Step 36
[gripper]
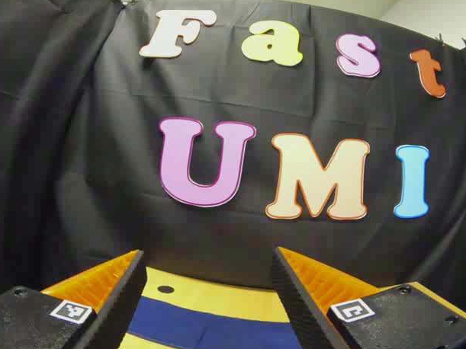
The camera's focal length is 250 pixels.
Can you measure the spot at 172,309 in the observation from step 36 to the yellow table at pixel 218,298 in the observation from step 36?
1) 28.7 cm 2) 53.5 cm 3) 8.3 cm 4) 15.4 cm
4
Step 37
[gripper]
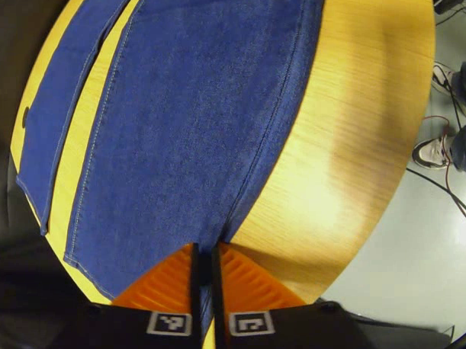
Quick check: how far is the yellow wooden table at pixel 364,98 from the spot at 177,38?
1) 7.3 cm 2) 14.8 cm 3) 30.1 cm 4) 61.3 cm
2
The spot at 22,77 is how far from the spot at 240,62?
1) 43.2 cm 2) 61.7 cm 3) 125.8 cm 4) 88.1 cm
2
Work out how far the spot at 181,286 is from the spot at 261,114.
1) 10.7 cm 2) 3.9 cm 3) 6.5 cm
1
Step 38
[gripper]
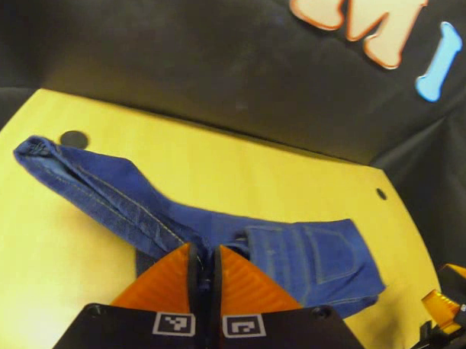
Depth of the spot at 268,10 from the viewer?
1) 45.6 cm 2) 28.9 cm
2
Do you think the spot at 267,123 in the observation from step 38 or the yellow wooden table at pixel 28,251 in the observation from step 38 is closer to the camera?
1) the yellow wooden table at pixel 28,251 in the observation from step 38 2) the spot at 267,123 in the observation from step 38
1
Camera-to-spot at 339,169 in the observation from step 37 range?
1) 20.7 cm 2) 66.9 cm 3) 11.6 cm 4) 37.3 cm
3
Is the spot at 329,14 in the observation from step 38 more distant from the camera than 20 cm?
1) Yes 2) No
1
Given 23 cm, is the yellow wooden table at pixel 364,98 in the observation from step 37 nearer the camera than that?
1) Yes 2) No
1
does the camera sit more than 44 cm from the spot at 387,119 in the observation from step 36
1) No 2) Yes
2
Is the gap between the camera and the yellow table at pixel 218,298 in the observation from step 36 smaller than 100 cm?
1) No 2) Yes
2
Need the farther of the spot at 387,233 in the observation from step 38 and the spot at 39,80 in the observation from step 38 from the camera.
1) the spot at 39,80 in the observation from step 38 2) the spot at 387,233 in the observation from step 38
2
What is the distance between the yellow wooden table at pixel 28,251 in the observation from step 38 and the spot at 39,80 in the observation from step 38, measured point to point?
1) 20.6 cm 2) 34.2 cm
2
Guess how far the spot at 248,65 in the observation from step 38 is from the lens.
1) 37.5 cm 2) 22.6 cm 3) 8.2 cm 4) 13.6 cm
1
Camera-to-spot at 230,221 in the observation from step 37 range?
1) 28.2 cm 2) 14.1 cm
2
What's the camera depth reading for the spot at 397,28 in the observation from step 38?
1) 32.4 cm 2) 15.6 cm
1
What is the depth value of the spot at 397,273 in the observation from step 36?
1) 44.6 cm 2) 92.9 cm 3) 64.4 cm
3
